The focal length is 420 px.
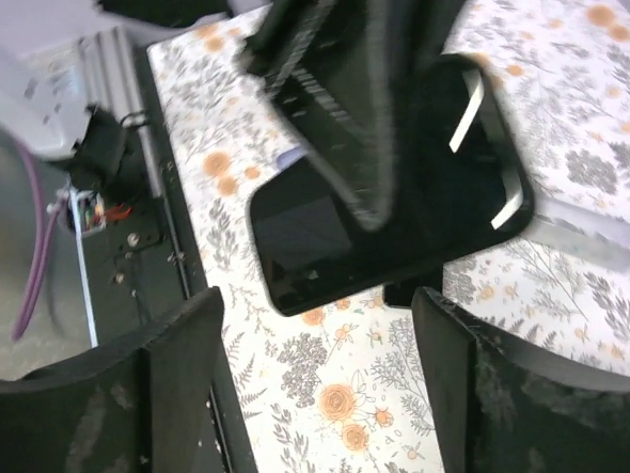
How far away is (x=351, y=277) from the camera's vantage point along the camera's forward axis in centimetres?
19.3

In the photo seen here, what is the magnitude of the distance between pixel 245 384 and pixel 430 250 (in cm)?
39.2

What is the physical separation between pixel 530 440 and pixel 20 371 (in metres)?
0.63

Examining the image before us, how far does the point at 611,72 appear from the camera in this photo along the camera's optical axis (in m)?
0.58

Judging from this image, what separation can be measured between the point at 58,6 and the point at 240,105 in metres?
0.33

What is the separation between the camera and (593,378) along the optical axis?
6.8 centimetres

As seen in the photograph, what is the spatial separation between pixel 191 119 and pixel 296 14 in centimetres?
49.3

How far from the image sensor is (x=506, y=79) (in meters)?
0.60

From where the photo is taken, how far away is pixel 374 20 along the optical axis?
15.9cm

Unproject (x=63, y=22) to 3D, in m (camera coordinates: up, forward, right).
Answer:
(0.346, 0.681, -0.407)

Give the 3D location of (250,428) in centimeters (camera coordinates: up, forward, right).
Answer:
(-22.2, 47.7, -7.5)

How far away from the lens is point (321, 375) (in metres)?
0.49

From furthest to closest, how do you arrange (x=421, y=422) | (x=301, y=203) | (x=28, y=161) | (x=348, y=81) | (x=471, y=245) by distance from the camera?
(x=28, y=161), (x=421, y=422), (x=301, y=203), (x=348, y=81), (x=471, y=245)

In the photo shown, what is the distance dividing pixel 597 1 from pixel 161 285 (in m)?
0.76

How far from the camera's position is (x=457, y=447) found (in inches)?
4.00

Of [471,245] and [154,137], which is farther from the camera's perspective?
[154,137]

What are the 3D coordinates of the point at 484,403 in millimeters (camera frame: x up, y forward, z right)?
(-34, 84, 35)

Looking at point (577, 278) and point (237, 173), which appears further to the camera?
point (237, 173)

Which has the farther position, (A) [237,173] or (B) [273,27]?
(A) [237,173]

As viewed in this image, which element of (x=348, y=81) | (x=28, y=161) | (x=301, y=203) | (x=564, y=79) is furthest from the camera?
(x=28, y=161)

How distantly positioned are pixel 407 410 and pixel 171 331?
42.6 cm

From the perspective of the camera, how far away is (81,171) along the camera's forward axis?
1.563 ft

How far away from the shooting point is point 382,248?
18.1 centimetres
